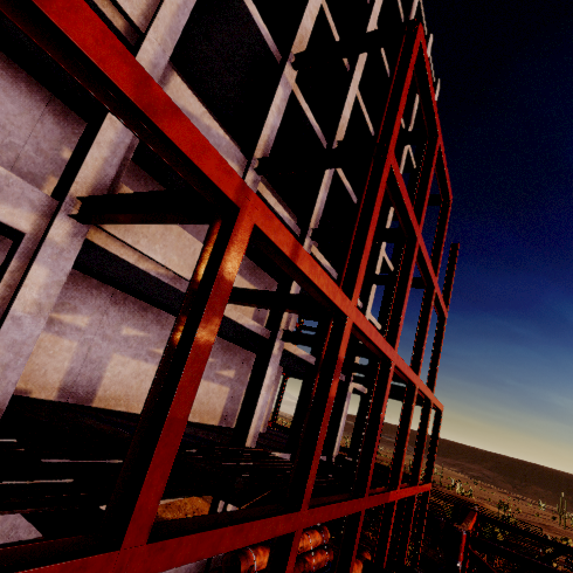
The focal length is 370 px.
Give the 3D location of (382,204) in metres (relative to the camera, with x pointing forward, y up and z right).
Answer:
(17.96, 3.89, 4.54)

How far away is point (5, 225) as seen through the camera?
19.3 feet

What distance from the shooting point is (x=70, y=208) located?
21.3ft

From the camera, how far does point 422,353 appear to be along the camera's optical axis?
571 inches

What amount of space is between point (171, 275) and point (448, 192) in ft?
41.2

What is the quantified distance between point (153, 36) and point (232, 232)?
19.5ft

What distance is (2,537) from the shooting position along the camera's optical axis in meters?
9.68

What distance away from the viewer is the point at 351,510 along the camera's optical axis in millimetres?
9025

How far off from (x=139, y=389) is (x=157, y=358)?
4.10 feet

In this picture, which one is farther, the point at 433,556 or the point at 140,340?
the point at 433,556

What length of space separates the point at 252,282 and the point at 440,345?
9.55 m

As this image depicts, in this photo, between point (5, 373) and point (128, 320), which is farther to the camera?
point (128, 320)

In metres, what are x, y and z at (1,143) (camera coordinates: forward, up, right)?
(8.94, 3.52, -7.00)

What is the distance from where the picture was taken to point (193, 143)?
3729 mm

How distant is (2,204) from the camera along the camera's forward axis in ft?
18.8

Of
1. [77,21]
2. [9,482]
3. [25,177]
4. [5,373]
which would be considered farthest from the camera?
[25,177]

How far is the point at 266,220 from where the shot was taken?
491 centimetres

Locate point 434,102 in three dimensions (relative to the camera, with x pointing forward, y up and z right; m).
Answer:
(12.20, 5.85, 4.69)

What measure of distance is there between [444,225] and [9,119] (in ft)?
50.7

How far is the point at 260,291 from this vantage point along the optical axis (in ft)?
29.7

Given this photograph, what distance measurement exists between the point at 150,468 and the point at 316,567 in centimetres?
1340

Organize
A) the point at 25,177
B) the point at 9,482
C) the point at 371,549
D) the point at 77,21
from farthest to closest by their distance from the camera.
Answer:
the point at 371,549 → the point at 25,177 → the point at 9,482 → the point at 77,21

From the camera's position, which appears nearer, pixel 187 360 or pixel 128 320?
pixel 187 360
